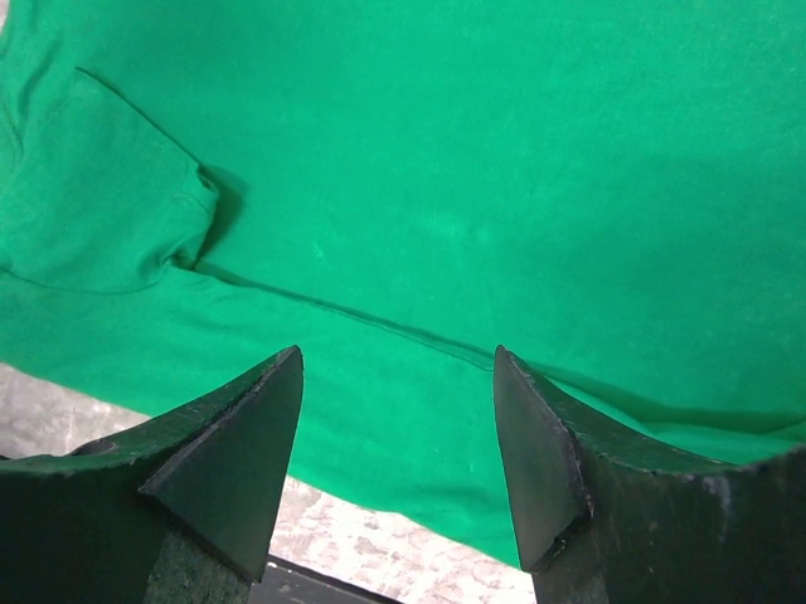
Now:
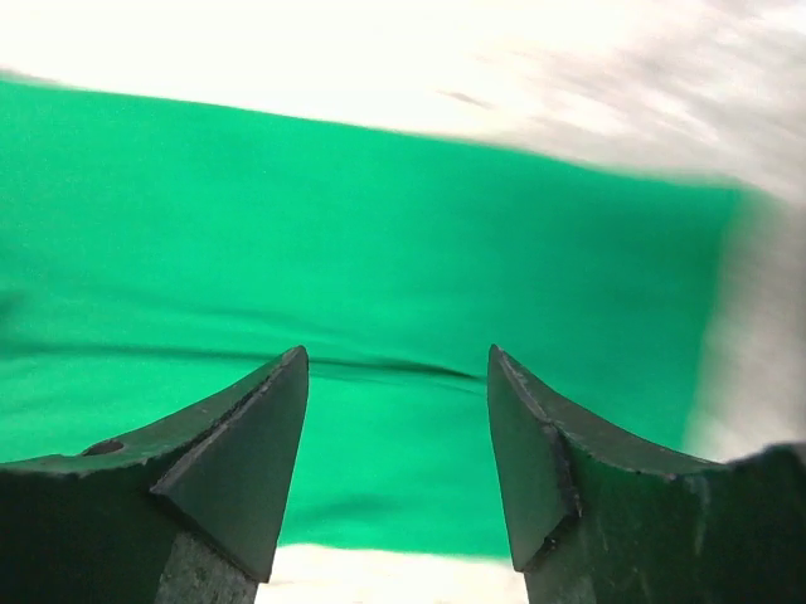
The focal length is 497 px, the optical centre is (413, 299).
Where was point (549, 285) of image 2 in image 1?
[724, 325]
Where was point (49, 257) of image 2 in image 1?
[288, 210]
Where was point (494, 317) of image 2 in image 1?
[656, 345]
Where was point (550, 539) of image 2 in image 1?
on the gripper
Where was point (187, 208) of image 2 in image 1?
[399, 189]
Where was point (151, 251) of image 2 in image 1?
[362, 219]
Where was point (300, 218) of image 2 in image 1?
[490, 214]
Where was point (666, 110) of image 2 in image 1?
out of view
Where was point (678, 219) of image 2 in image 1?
out of view
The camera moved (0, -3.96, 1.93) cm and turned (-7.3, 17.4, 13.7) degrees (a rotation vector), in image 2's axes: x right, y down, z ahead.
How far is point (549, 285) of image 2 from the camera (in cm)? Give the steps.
Match in image 1: (724, 325)
Lens distortion: small
Corrected for the turn = (724, 325) rotated by (7.3, -17.4, -13.7) degrees = (536, 213)
Parallax in y = 213 - 285 = -72 px
Pixels from centre = 213 - 299 = -86 px
Depth = (focal length * move down - pixels from centre * move ahead) / parallax = (497 * (-3.96) - (-86) * 1.93) / (-72) = (-1968.12 - (-165.98)) / (-72) = -1802.14 / (-72) = 25.0 cm
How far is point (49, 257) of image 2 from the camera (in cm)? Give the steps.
Match in image 1: (288, 210)
Lens distortion: small
Corrected for the turn = (288, 210) rotated by (7.3, -17.4, -13.7) degrees = (72, 183)
Parallax in y = 183 - 257 = -74 px
Pixels from centre = 183 - 299 = -116 px
Depth = (focal length * move down - pixels from centre * move ahead) / parallax = (497 * (-3.96) - (-116) * 1.93) / (-74) = (-1968.12 - (-223.88)) / (-74) = -1744.24 / (-74) = 23.6 cm
